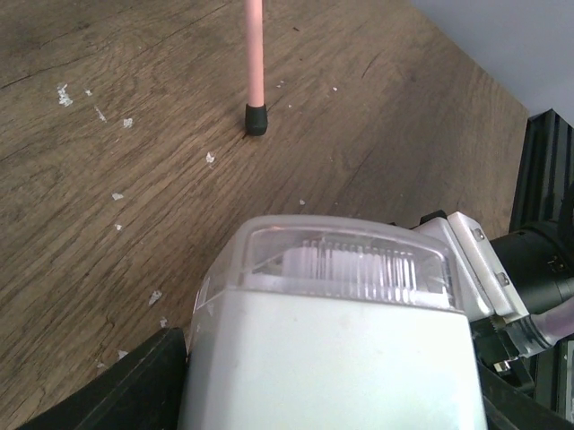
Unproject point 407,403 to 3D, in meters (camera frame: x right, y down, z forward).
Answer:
(0.021, 0.033, 0.062)

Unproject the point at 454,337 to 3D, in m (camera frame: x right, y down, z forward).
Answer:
(0.032, 0.023, 0.068)

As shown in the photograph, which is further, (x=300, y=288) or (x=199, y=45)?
(x=199, y=45)

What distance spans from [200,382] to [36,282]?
0.619ft

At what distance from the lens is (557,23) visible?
1.694 feet

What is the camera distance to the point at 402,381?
2.47 inches

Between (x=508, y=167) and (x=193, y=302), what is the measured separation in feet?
1.473

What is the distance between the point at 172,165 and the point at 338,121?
181 mm

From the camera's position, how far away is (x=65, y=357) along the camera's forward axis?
196 millimetres

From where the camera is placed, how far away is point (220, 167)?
28.6cm

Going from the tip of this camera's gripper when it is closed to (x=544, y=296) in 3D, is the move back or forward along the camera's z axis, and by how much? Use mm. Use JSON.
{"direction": "forward", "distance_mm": 83}

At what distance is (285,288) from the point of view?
2.73 inches

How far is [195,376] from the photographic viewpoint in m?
0.072

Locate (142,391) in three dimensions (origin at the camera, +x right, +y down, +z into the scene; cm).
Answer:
(-2.7, 3.1, 6.2)

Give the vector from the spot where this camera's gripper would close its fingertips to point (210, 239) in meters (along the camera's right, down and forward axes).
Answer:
(-0.060, -0.019, 0.163)

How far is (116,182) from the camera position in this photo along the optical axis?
9.69 inches

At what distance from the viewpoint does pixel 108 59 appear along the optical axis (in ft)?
0.929

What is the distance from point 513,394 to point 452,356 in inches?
0.42

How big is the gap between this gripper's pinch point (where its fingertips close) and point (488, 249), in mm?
100

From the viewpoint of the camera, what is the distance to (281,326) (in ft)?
0.215

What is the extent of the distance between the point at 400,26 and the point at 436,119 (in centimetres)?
16.3

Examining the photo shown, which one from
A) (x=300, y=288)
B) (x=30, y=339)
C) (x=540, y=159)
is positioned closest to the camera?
(x=300, y=288)

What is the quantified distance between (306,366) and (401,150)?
365mm

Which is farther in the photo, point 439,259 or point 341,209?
point 341,209

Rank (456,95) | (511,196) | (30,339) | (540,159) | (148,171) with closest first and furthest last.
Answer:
1. (30,339)
2. (148,171)
3. (511,196)
4. (456,95)
5. (540,159)

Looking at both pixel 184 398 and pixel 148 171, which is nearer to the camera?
pixel 184 398

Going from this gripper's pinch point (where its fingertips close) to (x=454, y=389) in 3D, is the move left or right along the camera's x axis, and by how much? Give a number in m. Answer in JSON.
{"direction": "right", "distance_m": 0.028}
